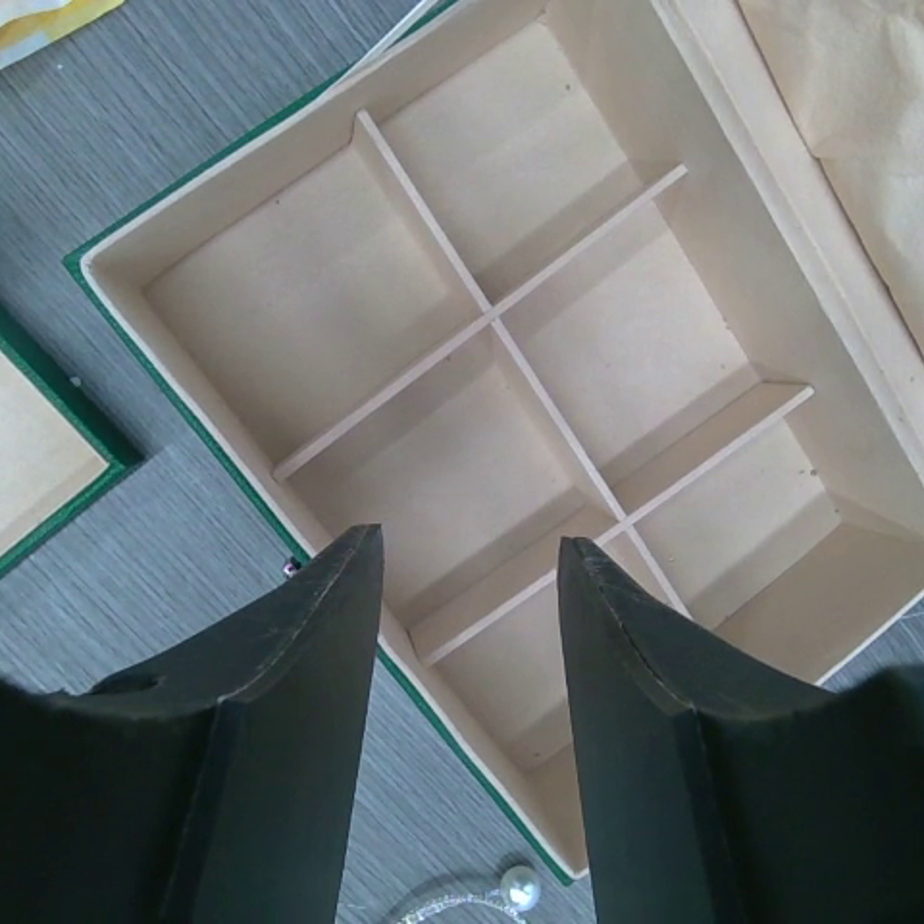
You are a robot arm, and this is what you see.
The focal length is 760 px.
<question>Which direction should the gripper move sideways to line up with the large divided box near column 586, row 293?</question>
<answer>right</answer>
<question>To line up sideways with the pearl near column 522, row 884, should the gripper move to the left or to the right?</question>
<answer>right</answer>
<question>The large divided box near column 586, row 293 doesn't move. Which direction in the frame, up or down, does the pearl near column 522, row 884 have to travel to reach it?</question>
<answer>up</answer>
